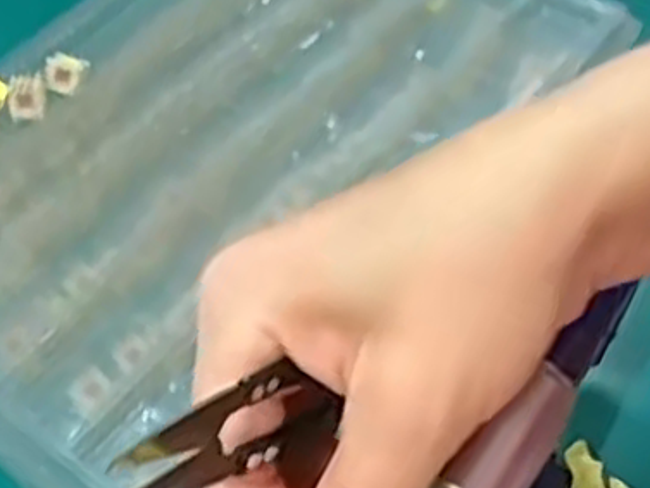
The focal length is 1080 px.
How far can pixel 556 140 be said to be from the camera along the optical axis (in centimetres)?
23.0

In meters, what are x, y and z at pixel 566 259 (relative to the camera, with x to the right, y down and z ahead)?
(0.049, 0.003, 0.224)

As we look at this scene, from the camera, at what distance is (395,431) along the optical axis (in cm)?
22.5

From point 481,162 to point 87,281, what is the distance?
23.5cm

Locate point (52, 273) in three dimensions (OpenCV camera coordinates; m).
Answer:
(-0.108, 0.012, 0.424)

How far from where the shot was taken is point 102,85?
1.599 ft

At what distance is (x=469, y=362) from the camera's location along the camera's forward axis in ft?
0.734

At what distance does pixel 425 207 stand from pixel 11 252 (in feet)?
0.837

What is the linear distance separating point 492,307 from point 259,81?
0.277 m

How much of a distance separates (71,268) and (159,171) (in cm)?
5.9

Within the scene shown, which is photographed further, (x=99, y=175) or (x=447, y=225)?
(x=99, y=175)

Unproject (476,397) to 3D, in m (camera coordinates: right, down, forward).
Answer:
(0.031, 0.032, 0.227)

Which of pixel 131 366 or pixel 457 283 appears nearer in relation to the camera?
pixel 457 283

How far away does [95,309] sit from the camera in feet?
1.362

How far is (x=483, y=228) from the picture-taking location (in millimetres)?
220

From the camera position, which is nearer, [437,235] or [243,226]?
[437,235]

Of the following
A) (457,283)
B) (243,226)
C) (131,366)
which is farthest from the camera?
(243,226)

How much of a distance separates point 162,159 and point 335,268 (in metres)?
0.249

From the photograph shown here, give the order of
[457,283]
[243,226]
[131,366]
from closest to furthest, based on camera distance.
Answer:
[457,283] < [131,366] < [243,226]

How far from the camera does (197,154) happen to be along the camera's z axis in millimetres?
461

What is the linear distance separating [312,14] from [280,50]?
0.083ft

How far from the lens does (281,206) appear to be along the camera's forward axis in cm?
45.3

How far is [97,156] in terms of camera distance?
464 millimetres
